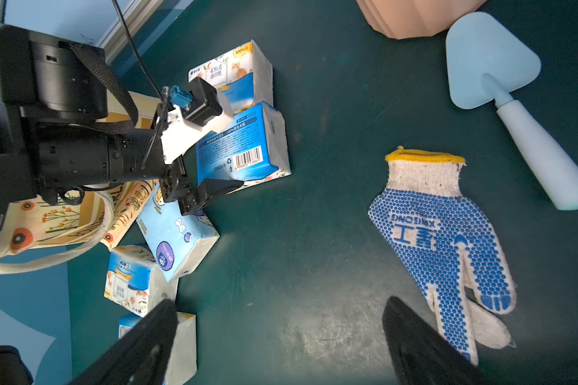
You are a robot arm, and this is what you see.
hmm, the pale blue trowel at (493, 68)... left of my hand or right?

Right

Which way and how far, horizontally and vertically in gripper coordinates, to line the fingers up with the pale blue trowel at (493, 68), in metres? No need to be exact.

Right by 0.23 metres, up by 0.09 metres

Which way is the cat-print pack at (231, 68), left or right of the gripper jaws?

Left

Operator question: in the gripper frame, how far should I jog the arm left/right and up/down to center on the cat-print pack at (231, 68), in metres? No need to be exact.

Left by 0.07 metres, up by 0.09 metres

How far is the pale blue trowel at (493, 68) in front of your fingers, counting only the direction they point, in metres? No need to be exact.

0.20 metres

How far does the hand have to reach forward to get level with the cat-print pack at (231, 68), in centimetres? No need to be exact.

31 centimetres

